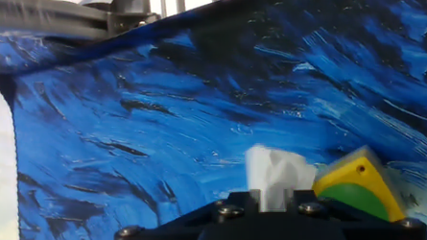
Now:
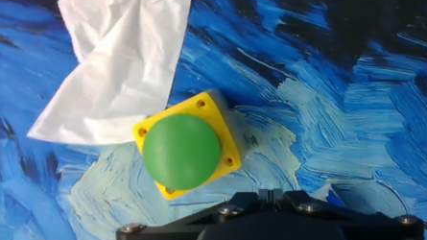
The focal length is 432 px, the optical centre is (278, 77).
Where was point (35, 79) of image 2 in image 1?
[191, 143]
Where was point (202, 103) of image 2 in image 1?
[362, 168]
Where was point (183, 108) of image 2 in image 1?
[343, 174]
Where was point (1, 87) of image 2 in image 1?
[160, 153]
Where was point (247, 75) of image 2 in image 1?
[397, 128]
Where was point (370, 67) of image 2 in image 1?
out of view
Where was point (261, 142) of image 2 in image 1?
[421, 201]
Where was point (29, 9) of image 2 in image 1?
[180, 77]
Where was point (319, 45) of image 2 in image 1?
out of view
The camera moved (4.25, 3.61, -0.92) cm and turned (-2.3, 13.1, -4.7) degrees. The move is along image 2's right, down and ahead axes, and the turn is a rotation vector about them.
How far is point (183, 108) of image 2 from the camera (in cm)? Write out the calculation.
Match in image 1: (343, 174)
Lens distortion: small
Without the rotation = (343, 174) rotated by (2.3, -13.1, 4.7) degrees = (236, 156)
Disparity in x = 236 - 183 = 53 px
Pixels from centre = 236 - 278 = -42 px
Depth = (focal length * move right - pixels from centre * move ahead) / disparity = (432 * 4.25 - (-42) * (-0.92)) / 53 = (1836 - 38.64) / 53 = 1797.36 / 53 = 33.9 cm
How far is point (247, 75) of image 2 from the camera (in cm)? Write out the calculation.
Match in image 1: (397, 128)
Lens distortion: small
Without the rotation = (397, 128) rotated by (2.3, -13.1, 4.7) degrees = (292, 114)
Disparity in x = 292 - 247 = 45 px
Pixels from centre = 292 - 278 = 14 px
Depth = (focal length * move right - pixels from centre * move ahead) / disparity = (432 * 4.25 - 14 * (-0.92)) / 45 = (1836 - (-12.88)) / 45 = 1848.88 / 45 = 41.1 cm
